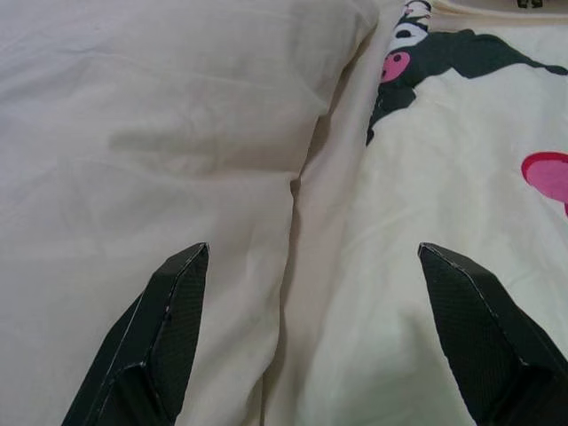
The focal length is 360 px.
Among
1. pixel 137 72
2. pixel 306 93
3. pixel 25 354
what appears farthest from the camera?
pixel 306 93

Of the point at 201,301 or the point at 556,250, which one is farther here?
the point at 556,250

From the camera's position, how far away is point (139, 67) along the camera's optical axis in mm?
229

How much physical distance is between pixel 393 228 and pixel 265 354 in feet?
0.386

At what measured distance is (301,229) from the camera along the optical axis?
0.966 feet

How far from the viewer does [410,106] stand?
12.51 inches

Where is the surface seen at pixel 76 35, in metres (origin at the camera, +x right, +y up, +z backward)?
(-0.135, 0.112, -0.233)

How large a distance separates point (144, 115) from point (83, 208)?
6.6 centimetres

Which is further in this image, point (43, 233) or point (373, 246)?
point (373, 246)

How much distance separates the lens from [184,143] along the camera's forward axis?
226mm

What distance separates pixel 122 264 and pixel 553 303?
0.228 meters

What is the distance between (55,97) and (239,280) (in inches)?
5.98

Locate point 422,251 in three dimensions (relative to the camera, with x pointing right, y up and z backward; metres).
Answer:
(0.044, -0.014, -0.115)

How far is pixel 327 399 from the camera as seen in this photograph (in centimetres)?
20.4

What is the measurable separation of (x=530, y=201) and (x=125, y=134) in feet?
0.834

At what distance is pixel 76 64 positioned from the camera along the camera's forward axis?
222mm

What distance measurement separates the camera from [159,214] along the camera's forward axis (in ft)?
0.665

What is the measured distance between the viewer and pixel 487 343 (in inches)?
3.01

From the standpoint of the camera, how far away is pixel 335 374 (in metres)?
0.209

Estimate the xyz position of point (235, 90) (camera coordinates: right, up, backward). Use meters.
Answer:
(-0.036, 0.086, -0.264)

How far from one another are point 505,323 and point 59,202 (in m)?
0.198

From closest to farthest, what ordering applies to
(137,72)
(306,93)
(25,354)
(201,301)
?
(201,301) < (25,354) < (137,72) < (306,93)
